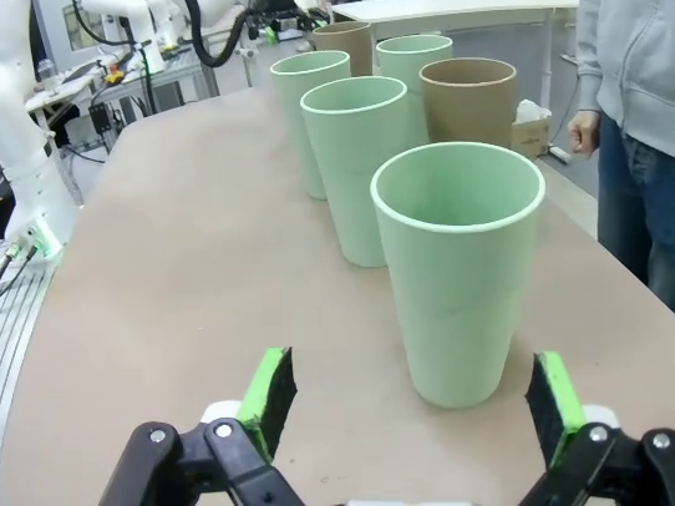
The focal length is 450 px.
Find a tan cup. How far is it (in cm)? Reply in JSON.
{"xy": [470, 94], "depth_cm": 34.8}
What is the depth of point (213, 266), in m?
0.450
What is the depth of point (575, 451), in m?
0.078
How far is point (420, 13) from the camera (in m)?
1.654
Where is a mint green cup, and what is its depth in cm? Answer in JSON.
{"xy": [458, 203], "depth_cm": 27.0}
